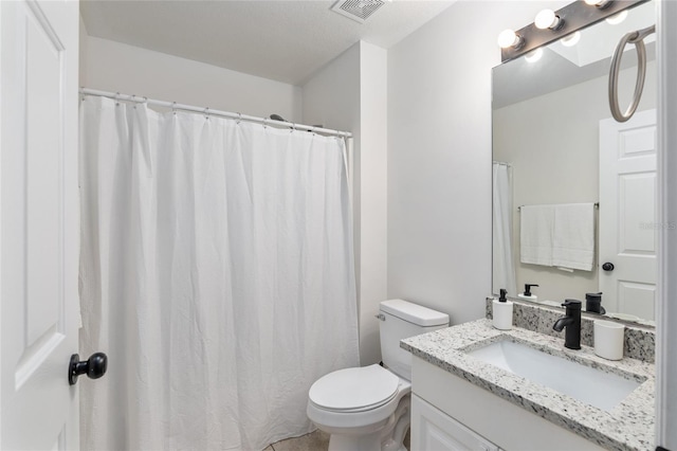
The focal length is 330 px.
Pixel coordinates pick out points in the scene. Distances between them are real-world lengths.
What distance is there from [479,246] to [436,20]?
1.28 metres

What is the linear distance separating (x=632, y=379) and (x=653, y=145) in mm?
737

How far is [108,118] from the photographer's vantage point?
60.3 inches

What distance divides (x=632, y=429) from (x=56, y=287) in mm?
1298

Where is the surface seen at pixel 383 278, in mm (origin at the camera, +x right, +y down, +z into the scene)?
(307, 365, 2234)

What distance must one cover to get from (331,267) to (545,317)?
1.19 m

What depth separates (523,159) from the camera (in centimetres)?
145

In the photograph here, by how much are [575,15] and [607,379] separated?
1344 millimetres

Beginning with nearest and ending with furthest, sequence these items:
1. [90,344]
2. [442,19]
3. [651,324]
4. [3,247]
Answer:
1. [3,247]
2. [651,324]
3. [90,344]
4. [442,19]

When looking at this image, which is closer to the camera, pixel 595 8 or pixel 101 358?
pixel 101 358

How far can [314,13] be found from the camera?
71.6 inches

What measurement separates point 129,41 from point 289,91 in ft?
3.75

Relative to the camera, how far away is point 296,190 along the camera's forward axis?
2.03 m

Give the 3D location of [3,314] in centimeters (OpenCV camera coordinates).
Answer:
(-48, 13, 47)

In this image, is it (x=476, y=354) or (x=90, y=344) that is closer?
(x=476, y=354)

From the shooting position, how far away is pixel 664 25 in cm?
48

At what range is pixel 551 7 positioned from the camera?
136cm

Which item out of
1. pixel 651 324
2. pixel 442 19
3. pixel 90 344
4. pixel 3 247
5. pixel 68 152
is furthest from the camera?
pixel 442 19

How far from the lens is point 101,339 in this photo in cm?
151

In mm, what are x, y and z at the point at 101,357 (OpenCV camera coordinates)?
(-579, 321, 796)

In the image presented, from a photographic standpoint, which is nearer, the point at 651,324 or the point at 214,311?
the point at 651,324

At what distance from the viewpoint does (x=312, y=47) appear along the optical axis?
2.18 metres

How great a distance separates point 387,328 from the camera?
190cm
